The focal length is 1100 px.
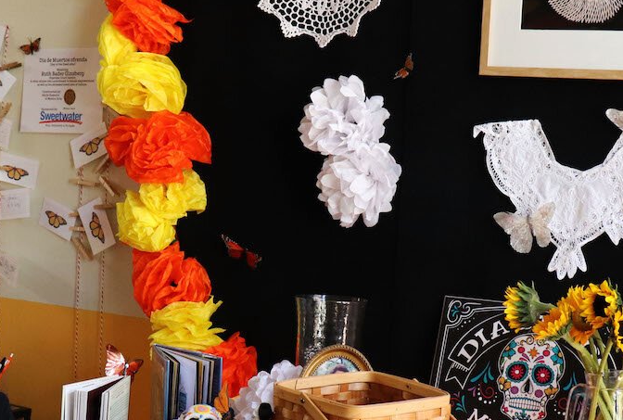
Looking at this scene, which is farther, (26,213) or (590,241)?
(26,213)

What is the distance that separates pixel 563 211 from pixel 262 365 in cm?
90

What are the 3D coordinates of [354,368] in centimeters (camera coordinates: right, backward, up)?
(10, -242, -35)

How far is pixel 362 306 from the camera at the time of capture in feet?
8.23

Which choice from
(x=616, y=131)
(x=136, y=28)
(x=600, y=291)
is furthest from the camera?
(x=136, y=28)

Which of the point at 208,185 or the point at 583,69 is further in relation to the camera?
the point at 208,185

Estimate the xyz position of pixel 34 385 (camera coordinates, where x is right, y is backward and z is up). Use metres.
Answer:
(-0.87, -3.43, -0.55)

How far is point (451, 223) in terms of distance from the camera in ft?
8.33

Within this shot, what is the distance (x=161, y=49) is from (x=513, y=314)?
1.24 metres

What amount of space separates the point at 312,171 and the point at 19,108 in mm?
1137

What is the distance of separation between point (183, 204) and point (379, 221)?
20.7 inches

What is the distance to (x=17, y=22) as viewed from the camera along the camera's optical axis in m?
3.39

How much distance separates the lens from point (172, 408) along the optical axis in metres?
2.48

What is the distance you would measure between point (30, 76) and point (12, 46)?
0.12 meters

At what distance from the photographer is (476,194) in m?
2.51

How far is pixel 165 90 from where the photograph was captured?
2806mm

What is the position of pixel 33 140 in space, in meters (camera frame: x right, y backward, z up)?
(-0.84, -3.36, 0.21)

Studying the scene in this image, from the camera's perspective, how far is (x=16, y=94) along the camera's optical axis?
341 centimetres

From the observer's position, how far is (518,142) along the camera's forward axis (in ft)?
8.07

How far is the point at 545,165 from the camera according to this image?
2.43 metres

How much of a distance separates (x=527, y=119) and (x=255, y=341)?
2.95ft

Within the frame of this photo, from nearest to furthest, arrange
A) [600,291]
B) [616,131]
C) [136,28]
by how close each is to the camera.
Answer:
[600,291] < [616,131] < [136,28]

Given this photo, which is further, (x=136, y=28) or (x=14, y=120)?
(x=14, y=120)
